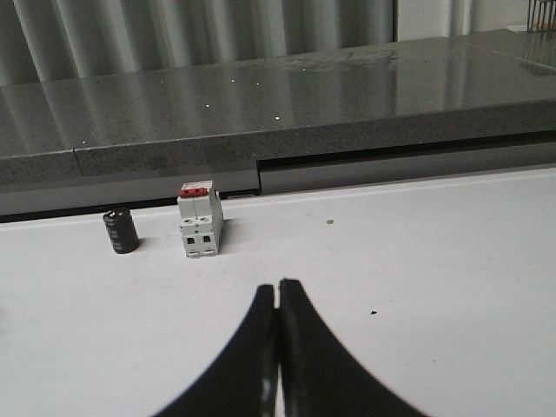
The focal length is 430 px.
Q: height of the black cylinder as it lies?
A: 46 mm.
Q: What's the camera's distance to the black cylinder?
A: 484 mm.
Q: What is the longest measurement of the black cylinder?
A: 50 mm.
